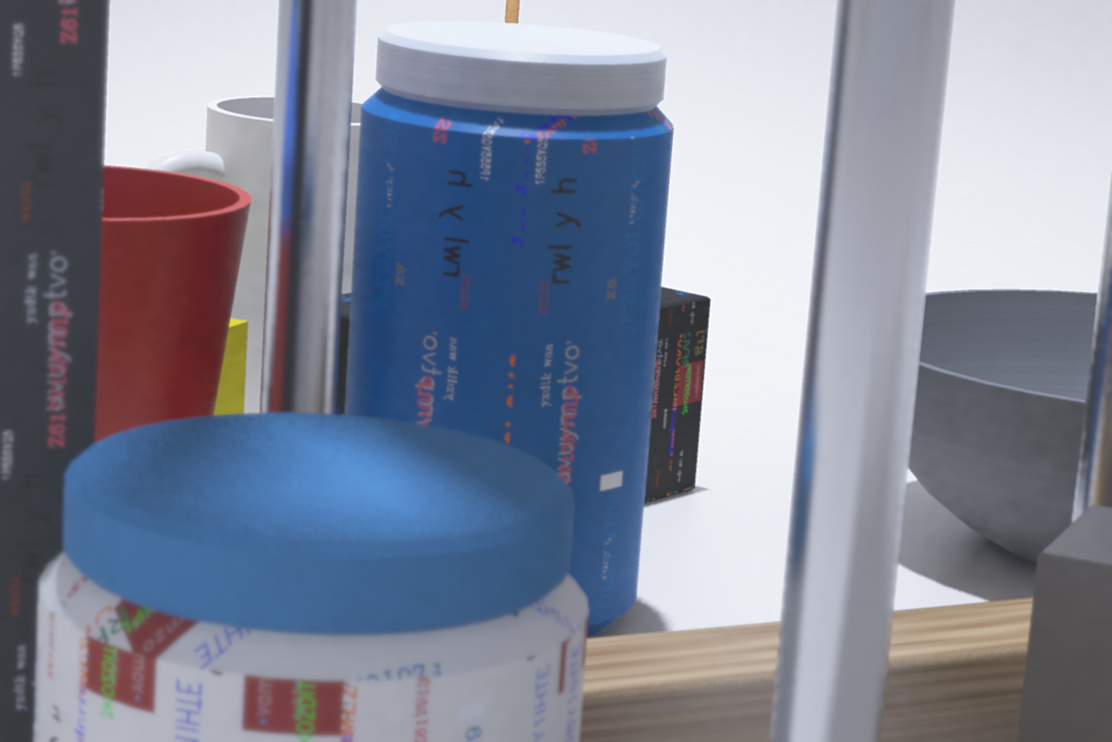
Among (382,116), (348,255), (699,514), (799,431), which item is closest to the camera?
(799,431)

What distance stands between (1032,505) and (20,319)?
385 millimetres

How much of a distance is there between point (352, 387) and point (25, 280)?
25.3 cm

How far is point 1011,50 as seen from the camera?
7.790 ft

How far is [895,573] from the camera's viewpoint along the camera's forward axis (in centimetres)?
41.6

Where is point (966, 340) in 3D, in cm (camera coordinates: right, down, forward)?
(13.4, -1.0, 89.1)

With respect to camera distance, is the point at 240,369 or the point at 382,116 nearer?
the point at 382,116

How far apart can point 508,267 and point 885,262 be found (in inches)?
11.01

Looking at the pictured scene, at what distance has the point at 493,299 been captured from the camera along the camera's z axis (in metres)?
0.68

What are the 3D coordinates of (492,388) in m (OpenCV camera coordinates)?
(-0.016, 0.004, 0.680)

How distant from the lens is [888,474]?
1.340 ft

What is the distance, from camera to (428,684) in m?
0.41

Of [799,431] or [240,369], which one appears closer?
[799,431]

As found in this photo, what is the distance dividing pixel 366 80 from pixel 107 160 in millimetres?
436

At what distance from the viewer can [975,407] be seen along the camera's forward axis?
763 mm

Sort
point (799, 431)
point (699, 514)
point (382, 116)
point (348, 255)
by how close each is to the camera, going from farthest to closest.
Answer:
point (348, 255), point (699, 514), point (382, 116), point (799, 431)

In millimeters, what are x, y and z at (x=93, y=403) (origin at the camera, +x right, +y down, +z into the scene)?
(-79, 6, 465)

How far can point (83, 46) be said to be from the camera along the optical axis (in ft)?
1.48

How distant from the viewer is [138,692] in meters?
0.41

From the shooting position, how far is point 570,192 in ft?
2.20

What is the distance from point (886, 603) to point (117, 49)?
61.74 inches

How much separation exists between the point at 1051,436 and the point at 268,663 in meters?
0.39

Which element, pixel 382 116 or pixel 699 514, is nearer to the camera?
pixel 382 116
